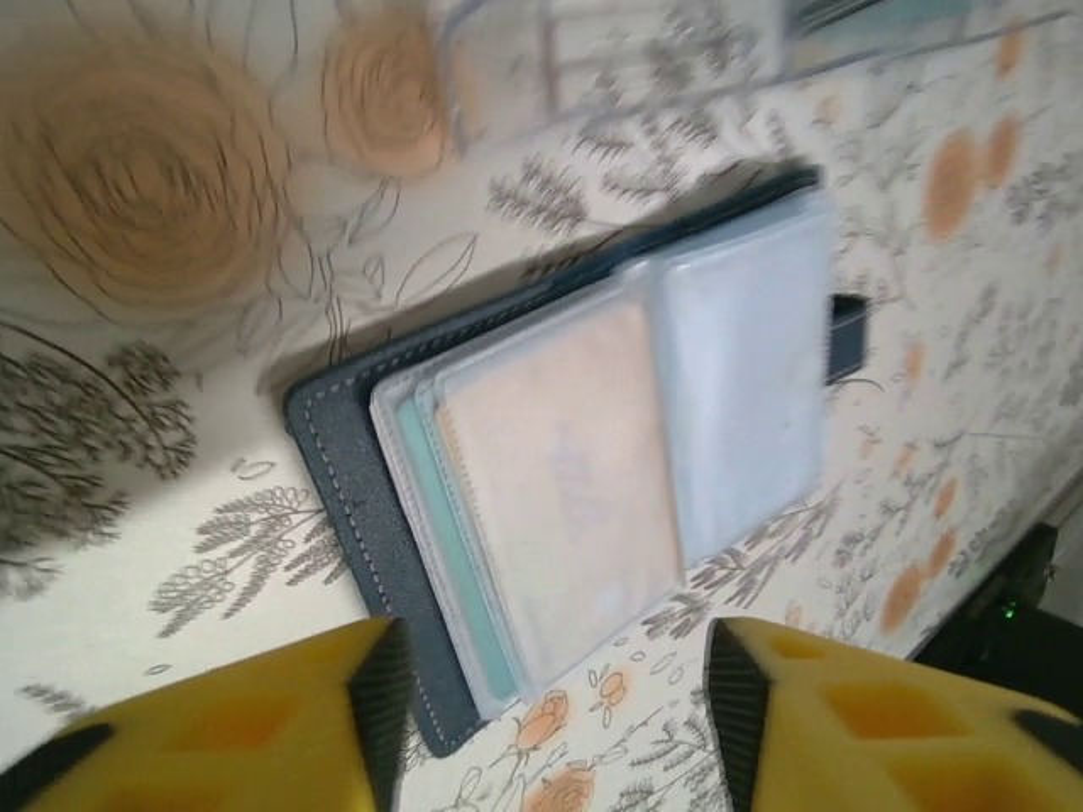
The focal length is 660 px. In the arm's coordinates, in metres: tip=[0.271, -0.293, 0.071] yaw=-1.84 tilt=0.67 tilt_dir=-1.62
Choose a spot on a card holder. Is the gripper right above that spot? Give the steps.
Card holder: pixel (329, 418)
Where the gripper would land: (412, 528)
Error right in the picture ≈ -0.012 m
Error up in the picture ≈ 0.025 m
Picture right, in the arm's axes = (cos(yaw), sin(yaw)) = (cos(-1.84), sin(-1.84)) = (-0.266, -0.964)
Picture up, in the arm's axes = (-sin(yaw), cos(yaw)) = (0.964, -0.266)
Move = error right · picture right + error up · picture up = -0.012 · (-0.266, -0.964) + 0.025 · (0.964, -0.266) = (0.027, 0.005) m
Goal = tip + move = (0.271, -0.293) + (0.027, 0.005) = (0.298, -0.288) m
Length of the move = √(0.027² + 0.005²) = 0.027 m
Lined up (within 0.02 m)? 0.027 ≥ 0.02, so no
